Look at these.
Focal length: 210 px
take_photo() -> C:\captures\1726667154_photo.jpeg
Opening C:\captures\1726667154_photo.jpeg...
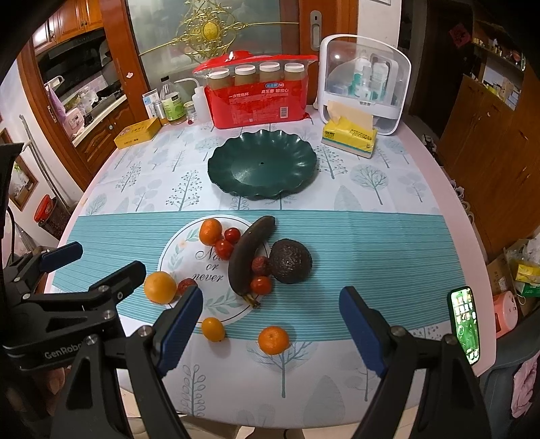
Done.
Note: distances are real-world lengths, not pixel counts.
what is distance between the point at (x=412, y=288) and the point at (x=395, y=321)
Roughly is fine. Roughly 7 centimetres.
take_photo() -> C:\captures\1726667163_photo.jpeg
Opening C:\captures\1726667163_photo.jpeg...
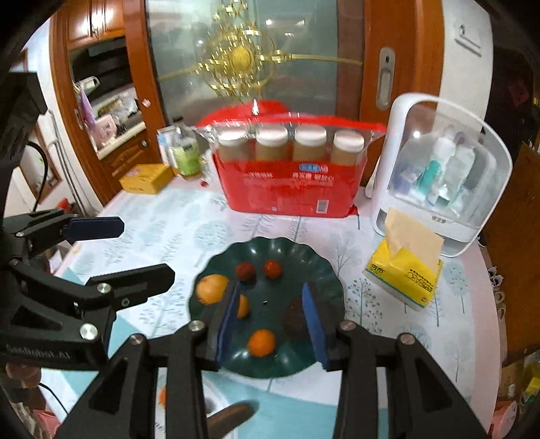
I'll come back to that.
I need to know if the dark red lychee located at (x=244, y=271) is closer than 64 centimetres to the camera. Yep.
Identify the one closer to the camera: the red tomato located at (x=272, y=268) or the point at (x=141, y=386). The point at (x=141, y=386).
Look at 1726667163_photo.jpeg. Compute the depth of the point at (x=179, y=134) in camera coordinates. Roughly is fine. Roughly 48 centimetres.
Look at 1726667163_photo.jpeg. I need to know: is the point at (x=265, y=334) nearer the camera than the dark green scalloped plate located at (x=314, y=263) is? Yep.
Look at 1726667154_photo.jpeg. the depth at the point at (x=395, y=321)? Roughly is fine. Roughly 25 centimetres.
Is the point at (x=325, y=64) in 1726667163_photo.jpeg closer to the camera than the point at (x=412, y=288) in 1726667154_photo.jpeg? Nope.
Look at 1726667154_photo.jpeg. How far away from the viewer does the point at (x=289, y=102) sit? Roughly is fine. Roughly 50 centimetres.
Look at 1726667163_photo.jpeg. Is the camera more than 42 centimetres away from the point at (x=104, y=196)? Yep.
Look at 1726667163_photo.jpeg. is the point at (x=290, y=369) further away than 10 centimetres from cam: Yep.
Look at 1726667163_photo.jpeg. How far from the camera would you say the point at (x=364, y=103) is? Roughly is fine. Roughly 38 centimetres.
